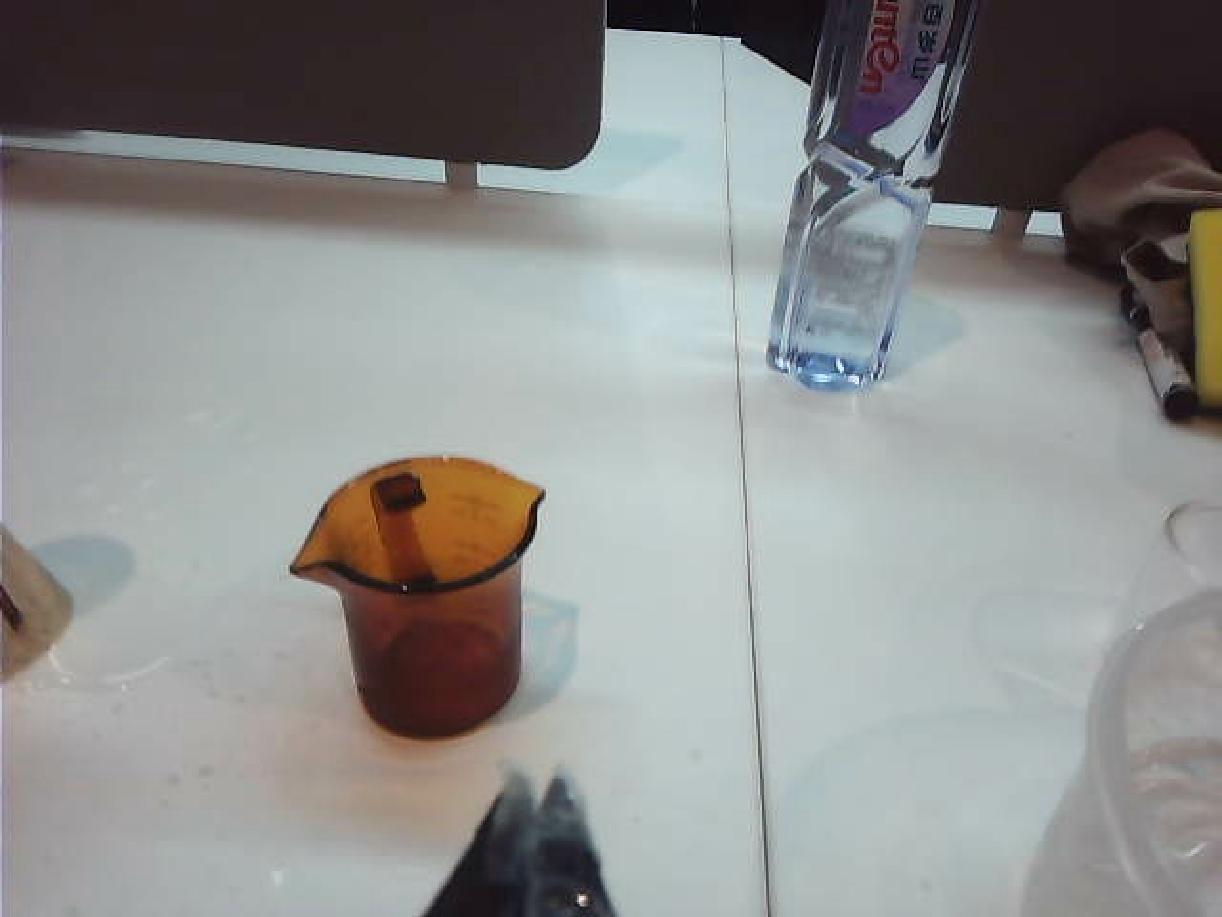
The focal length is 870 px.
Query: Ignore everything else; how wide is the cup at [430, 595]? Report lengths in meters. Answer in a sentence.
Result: To fit around the cup at [430, 595], the fingers should spread 0.06 meters.
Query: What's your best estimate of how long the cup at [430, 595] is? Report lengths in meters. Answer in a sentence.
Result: The maximum extent of the cup at [430, 595] is roughly 0.08 meters.
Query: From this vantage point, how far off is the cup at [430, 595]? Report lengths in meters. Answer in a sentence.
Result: The cup at [430, 595] sits 0.22 meters from the camera.
